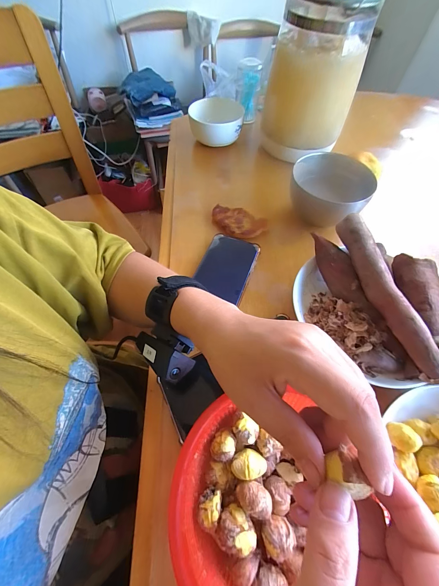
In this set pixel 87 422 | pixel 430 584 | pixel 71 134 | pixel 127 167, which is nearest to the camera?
pixel 430 584

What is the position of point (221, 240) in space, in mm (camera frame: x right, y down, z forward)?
(4, -77, 381)

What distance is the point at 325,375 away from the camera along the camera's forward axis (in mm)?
131

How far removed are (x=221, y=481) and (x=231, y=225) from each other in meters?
0.316

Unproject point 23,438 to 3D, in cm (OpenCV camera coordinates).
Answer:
(-14.1, 10.4, 18.7)

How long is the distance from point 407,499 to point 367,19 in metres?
0.513

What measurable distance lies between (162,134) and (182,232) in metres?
0.989

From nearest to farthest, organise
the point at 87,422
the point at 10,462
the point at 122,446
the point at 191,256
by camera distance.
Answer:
the point at 10,462 < the point at 87,422 < the point at 122,446 < the point at 191,256

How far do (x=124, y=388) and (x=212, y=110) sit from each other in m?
0.554

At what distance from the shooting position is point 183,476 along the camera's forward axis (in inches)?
7.71

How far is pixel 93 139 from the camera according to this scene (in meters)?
1.385

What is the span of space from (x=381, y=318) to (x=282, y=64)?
17.12 inches

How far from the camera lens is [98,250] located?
12.08 inches

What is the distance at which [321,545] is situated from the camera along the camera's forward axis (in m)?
0.114

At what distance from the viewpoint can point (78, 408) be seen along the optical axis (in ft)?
0.726

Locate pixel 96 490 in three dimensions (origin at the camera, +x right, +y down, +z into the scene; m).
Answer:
(-0.123, 0.199, 0.261)

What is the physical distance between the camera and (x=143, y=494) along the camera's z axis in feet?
0.771

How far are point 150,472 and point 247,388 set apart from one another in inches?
6.26

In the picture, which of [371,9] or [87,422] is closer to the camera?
[87,422]

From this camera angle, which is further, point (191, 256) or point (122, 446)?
point (191, 256)

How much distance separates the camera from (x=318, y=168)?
1.349ft

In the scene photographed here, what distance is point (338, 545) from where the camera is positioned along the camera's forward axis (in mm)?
112
